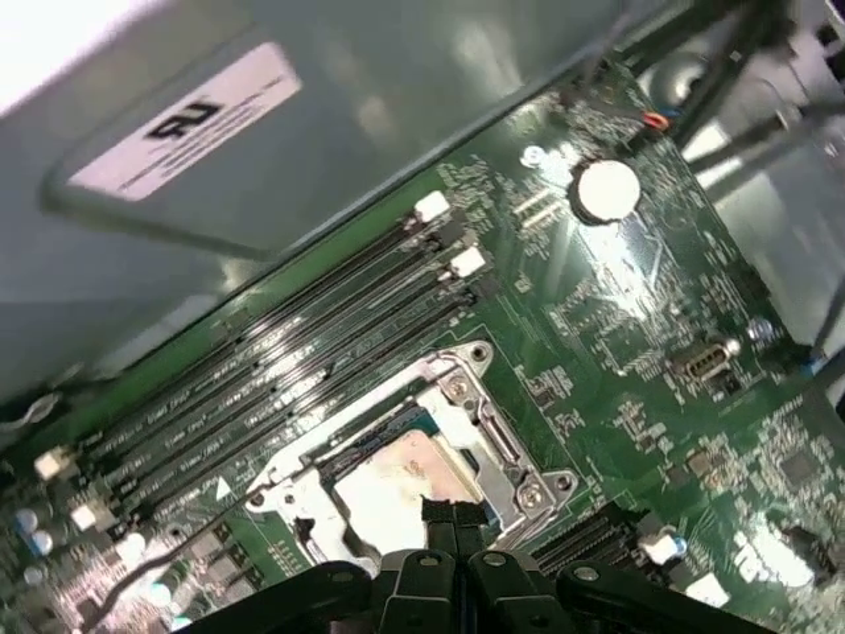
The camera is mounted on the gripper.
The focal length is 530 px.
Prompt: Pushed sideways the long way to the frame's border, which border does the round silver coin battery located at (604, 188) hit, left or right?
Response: left

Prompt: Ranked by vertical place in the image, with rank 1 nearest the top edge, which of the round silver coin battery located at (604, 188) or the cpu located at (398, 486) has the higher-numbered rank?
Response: the cpu

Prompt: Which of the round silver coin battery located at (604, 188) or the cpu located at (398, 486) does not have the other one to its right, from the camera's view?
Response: the round silver coin battery

